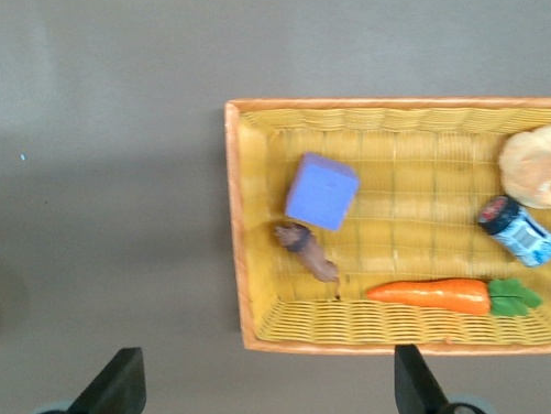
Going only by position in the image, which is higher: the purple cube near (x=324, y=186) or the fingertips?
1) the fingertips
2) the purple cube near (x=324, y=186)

2

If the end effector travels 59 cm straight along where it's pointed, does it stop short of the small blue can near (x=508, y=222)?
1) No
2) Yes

1

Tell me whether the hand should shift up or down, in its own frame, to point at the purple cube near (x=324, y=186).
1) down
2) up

2

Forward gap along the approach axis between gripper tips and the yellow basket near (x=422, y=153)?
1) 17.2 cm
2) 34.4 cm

2

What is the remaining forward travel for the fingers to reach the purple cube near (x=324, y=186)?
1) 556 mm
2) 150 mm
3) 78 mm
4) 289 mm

4

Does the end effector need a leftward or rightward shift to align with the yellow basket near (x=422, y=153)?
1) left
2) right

2

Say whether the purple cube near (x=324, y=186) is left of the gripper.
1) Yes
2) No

2

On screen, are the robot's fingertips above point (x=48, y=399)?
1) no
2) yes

2

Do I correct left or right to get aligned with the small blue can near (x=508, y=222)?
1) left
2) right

2

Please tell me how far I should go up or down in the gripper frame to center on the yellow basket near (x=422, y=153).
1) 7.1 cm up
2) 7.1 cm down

1

